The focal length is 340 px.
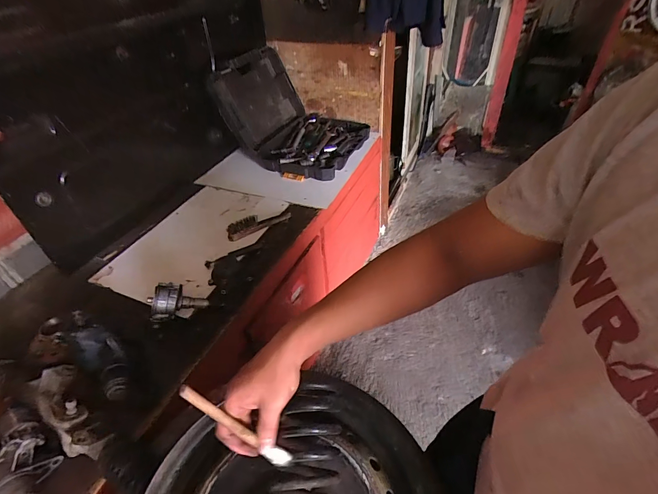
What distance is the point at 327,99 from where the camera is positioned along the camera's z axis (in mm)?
1539

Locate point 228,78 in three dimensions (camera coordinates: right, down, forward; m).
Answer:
(-0.370, -0.618, 1.249)

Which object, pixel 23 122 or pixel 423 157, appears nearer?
pixel 23 122

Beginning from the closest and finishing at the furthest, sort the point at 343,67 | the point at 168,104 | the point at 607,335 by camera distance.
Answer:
the point at 607,335 < the point at 168,104 < the point at 343,67

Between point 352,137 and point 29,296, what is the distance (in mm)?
1180

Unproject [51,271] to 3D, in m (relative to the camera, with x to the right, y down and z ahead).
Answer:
(-0.763, 0.067, 0.935)

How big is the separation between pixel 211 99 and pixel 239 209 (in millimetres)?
414

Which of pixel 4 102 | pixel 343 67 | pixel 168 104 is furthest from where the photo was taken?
pixel 343 67

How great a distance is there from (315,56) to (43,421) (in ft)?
4.67

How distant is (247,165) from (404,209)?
1.16 metres

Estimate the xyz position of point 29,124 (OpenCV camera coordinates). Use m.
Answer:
(-0.686, -0.280, 0.780)

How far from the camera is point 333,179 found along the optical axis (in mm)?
1283

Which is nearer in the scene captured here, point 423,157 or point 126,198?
point 126,198

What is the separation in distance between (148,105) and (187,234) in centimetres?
44.1

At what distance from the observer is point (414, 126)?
2446mm

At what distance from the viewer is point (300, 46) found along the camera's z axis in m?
1.39

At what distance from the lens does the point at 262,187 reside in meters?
1.27

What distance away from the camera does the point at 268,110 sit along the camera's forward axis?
57.51 inches

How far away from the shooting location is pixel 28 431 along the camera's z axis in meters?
0.58

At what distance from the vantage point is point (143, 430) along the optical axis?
2.110 feet

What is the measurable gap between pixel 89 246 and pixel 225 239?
391 mm

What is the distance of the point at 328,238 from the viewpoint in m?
1.34
